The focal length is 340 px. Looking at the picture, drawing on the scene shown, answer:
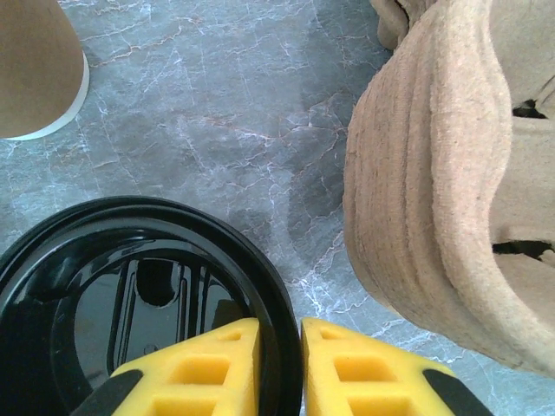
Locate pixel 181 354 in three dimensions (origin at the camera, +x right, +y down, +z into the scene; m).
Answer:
(-0.021, 0.031, 0.070)

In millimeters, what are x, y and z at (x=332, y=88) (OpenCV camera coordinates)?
(27, -61, 176)

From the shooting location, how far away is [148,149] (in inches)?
6.39

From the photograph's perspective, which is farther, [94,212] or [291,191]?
[291,191]

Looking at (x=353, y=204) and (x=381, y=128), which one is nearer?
(x=381, y=128)

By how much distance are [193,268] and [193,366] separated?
4.0cm

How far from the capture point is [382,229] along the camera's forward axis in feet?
0.297

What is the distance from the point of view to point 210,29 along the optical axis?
171 millimetres

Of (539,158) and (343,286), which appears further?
(343,286)

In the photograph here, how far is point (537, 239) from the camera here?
4.12 inches

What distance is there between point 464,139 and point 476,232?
1.8 centimetres

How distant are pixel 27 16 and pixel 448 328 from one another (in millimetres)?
150

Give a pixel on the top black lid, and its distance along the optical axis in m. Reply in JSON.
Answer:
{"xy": [131, 287], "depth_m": 0.105}

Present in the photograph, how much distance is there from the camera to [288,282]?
165 mm

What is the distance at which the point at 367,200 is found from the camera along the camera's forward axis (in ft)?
0.330

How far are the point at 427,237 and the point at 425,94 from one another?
0.033 metres

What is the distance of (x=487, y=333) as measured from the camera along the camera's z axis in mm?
71

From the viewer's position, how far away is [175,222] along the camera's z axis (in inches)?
3.54
